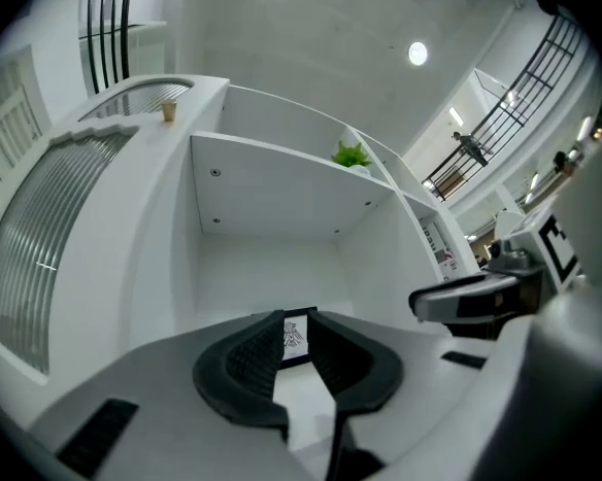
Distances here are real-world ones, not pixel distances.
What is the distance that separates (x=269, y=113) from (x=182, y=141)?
36.7 centimetres

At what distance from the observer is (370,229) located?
1.235 feet

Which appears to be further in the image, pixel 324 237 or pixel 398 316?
pixel 324 237

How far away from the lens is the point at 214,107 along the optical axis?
0.743ft

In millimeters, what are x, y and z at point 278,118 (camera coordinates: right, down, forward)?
(-65, -371, 396)

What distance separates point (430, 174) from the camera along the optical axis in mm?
3376

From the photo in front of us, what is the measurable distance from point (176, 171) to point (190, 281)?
179mm

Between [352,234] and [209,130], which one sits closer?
[209,130]

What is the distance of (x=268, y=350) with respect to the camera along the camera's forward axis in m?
0.079

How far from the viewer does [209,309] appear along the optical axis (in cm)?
27.2

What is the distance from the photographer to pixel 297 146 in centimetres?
49.2

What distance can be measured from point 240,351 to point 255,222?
1.008 ft

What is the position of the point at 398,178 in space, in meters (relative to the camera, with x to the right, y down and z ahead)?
(0.410, -0.256, 0.568)

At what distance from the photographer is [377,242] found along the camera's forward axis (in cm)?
35.6

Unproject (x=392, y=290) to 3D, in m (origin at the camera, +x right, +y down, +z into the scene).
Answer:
(0.201, 0.112, 0.311)

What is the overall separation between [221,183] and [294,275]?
264 mm

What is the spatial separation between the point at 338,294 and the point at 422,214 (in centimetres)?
37.5

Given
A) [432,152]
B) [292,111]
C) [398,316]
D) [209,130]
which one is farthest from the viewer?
[432,152]

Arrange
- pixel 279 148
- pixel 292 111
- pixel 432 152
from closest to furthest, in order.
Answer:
pixel 279 148 → pixel 292 111 → pixel 432 152

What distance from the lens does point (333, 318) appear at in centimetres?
9.1

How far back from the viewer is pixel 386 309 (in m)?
0.320

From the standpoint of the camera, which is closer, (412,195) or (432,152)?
(412,195)

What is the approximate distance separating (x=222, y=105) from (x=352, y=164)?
1.176 feet
